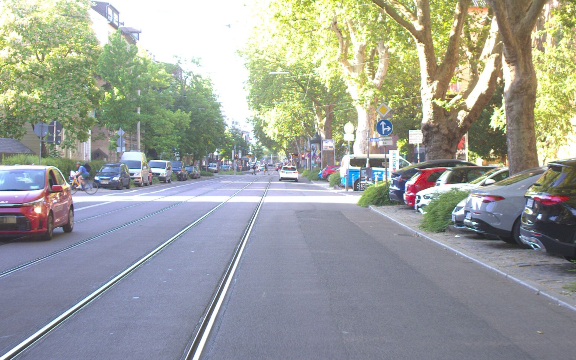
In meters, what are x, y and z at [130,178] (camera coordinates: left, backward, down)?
(9.42, -62.03, 0.12)

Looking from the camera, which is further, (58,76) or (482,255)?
(58,76)

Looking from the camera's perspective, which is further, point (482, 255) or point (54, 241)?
point (54, 241)

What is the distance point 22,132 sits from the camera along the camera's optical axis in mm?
68746

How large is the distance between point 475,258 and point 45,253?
24.0 feet

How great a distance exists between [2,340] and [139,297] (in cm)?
293

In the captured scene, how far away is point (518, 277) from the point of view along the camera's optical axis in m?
14.4

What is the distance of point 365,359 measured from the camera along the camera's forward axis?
8.17m

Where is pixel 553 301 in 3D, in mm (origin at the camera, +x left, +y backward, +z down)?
(-3195, -12281, 1487)

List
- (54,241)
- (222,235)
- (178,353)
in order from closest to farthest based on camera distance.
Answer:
(178,353) < (54,241) < (222,235)

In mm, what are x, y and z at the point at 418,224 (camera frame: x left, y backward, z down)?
(-3406, -26494, 1243)

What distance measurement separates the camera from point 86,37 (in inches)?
2734

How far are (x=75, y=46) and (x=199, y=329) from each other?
65449 mm

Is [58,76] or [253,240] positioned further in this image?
[58,76]

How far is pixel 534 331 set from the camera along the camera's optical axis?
990 centimetres

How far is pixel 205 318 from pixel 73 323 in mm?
1301

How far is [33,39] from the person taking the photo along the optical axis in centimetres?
7168

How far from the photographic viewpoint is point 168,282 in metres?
13.3

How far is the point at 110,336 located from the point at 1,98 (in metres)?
63.1

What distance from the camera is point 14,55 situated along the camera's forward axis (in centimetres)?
6862

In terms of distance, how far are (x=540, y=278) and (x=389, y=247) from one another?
5721 millimetres

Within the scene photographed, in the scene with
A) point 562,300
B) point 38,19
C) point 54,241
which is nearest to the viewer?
point 562,300

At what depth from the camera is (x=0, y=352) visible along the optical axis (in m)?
8.33
